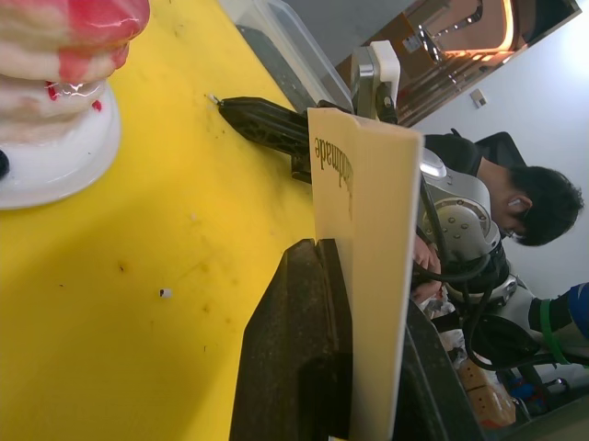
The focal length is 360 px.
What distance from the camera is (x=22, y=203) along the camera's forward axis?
0.116 meters

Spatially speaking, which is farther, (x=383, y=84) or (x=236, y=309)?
(x=383, y=84)

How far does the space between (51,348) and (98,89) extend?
0.294ft

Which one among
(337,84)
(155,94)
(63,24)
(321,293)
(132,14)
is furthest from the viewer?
(337,84)

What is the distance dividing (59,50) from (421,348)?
12.2 cm

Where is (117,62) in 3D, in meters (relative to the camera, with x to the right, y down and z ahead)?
(-0.063, -0.056, 0.127)

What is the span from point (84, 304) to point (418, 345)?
11.1cm

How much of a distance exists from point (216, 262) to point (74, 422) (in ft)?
0.309

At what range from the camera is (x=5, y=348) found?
3.92 inches

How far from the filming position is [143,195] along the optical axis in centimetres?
17.1

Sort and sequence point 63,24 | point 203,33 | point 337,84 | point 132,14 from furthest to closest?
point 337,84 → point 203,33 → point 132,14 → point 63,24

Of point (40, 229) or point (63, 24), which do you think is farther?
point (40, 229)

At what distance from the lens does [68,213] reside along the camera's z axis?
136mm

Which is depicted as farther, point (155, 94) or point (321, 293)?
point (155, 94)

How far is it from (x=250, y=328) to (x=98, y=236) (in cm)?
10.3

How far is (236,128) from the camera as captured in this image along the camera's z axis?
0.275 m

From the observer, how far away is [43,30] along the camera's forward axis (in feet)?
0.314

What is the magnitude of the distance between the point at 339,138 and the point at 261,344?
0.041 metres

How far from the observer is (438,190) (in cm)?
29.0

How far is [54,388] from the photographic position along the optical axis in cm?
10.4

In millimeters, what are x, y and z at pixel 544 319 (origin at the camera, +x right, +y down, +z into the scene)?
(220, 89, 314)

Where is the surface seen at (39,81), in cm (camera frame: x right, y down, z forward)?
(-7.9, -4.3, 11.1)

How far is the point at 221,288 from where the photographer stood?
17.9cm
